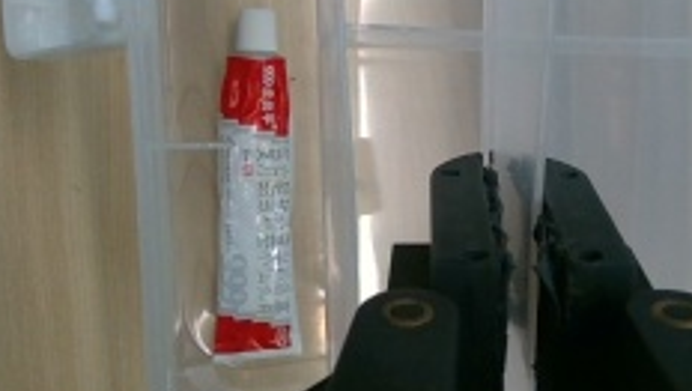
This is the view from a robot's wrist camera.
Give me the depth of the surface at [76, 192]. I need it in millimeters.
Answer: 252 mm
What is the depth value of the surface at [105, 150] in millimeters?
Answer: 253 mm
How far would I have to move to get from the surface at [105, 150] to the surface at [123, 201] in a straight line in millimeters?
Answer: 20 mm
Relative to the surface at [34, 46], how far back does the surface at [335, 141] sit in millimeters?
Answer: 76 mm
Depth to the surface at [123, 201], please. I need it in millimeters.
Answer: 256 mm
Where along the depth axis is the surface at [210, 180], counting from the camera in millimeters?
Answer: 258 mm
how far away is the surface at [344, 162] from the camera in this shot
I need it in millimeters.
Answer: 268 mm
